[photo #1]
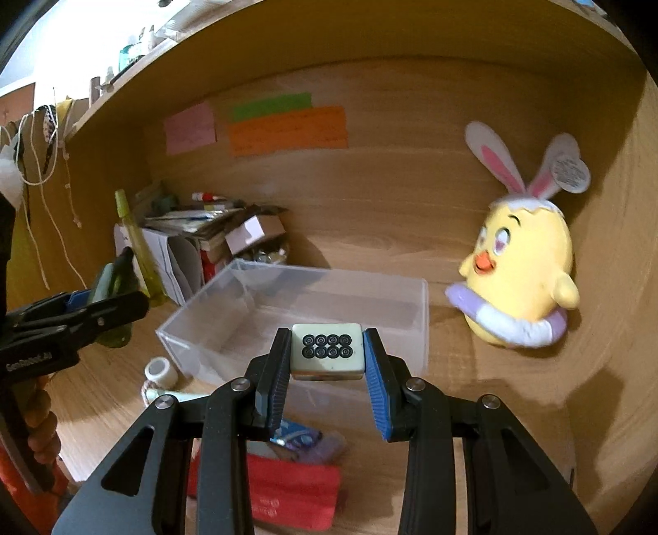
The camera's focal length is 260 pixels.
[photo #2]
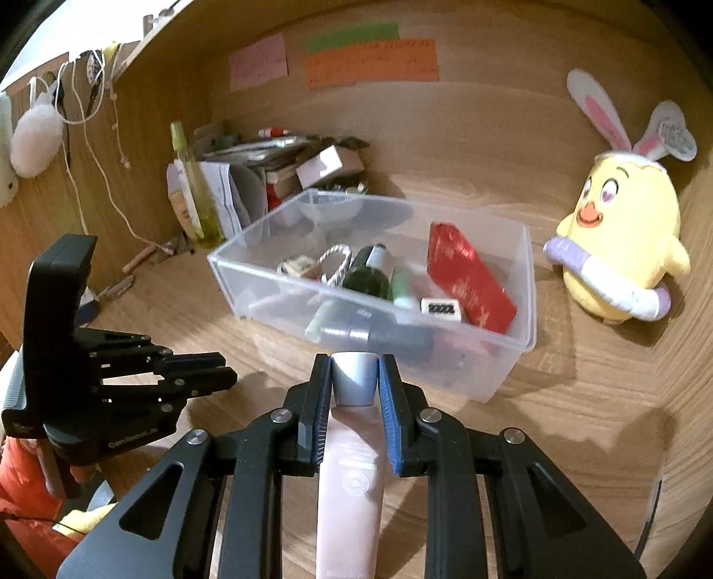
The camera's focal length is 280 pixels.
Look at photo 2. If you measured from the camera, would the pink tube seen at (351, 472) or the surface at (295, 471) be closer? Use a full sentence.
Of the pink tube seen at (351, 472) and the surface at (295, 471), the shallower in depth is the surface at (295, 471).
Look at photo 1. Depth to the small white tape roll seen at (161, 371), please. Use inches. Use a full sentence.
The small white tape roll seen at (161, 371) is at a depth of 9.5 inches.
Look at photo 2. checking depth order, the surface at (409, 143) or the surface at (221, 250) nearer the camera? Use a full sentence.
Of the surface at (409, 143) and the surface at (221, 250), the camera is closer to the surface at (221, 250).
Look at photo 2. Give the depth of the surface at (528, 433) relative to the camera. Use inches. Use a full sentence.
The camera sees the surface at (528, 433) at a depth of 5.9 inches.
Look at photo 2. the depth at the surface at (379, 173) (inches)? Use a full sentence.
The camera's distance to the surface at (379, 173) comes out to 15.4 inches.
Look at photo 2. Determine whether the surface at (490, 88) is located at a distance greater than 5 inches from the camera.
yes
